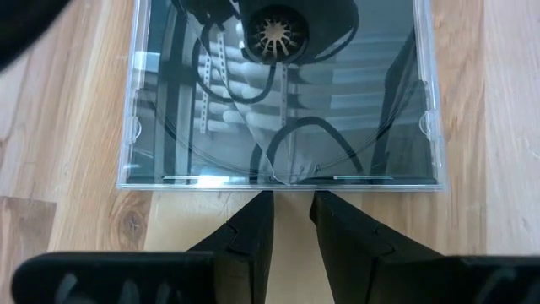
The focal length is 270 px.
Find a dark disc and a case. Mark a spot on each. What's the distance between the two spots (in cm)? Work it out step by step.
Dark disc: pixel (276, 30), depth ≈ 11.5 cm
Case: pixel (299, 110), depth ≈ 11.1 cm
Offset across the image ≈ 3.5 cm
Depth offset = 11.5 - 11.1 = 0.4 cm
Total distance = √(offset across the image² + depth offset²) = √(3.5² + 0.4²) = 3.5 cm
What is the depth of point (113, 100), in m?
0.121
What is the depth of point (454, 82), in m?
0.108
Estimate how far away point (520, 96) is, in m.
0.104
